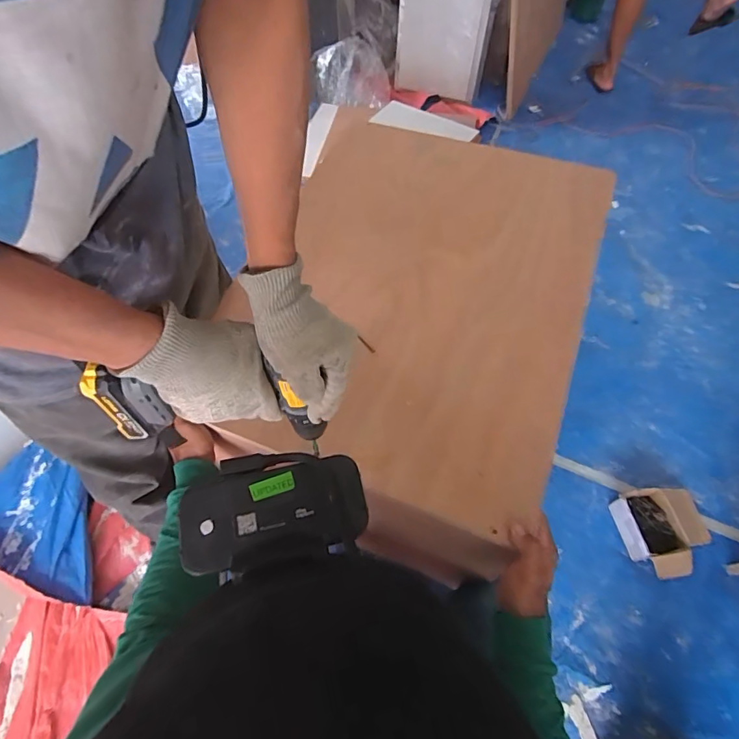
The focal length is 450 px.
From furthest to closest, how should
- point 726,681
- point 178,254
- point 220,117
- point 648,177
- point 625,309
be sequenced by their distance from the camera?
point 648,177, point 625,309, point 726,681, point 178,254, point 220,117

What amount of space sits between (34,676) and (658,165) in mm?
2393

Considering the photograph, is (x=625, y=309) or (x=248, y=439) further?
(x=625, y=309)

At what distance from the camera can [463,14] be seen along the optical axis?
1.680 metres

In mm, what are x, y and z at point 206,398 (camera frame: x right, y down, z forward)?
(-146, 26, 407)

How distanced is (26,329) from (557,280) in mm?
728

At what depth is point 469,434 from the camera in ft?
2.129

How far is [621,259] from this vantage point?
1429 millimetres

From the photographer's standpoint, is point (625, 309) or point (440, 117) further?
point (440, 117)

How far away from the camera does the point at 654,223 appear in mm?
1480

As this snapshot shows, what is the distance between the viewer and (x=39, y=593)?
3.015ft

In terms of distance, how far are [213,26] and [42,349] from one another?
246mm

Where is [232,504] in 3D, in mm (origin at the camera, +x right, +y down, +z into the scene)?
(-77, 76, 256)

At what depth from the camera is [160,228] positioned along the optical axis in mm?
475

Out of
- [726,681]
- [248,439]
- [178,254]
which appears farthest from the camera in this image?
[726,681]

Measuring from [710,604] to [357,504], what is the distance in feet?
3.413

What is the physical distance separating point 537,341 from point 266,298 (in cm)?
48.1

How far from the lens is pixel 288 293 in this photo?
402 millimetres

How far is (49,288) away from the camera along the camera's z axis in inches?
12.10

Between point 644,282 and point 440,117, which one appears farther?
point 440,117

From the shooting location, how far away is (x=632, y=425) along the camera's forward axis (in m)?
1.136

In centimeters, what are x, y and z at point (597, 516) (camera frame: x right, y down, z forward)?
(51.7, 33.4, 103.2)

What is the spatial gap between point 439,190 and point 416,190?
46 mm
